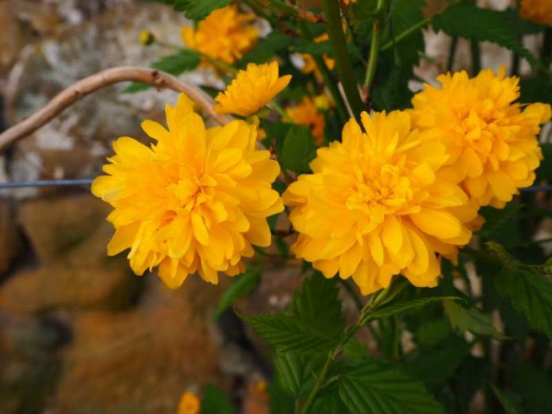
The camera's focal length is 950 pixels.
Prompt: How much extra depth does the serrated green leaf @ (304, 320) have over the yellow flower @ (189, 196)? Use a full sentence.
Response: The depth offset of the serrated green leaf @ (304, 320) relative to the yellow flower @ (189, 196) is 4.2cm.

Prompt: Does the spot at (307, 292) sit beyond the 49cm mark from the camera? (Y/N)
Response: N.

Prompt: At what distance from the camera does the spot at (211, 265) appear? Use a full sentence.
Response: Along the camera's viewing axis, the spot at (211, 265) is 23.5cm out.

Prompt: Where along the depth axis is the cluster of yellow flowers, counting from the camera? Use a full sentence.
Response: Measured from the camera, the cluster of yellow flowers is 23.5cm away.

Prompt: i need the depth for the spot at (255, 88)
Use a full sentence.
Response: The spot at (255, 88) lies at roughly 25.1cm from the camera.

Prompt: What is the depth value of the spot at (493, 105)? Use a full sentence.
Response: Along the camera's viewing axis, the spot at (493, 105) is 25.2cm out.

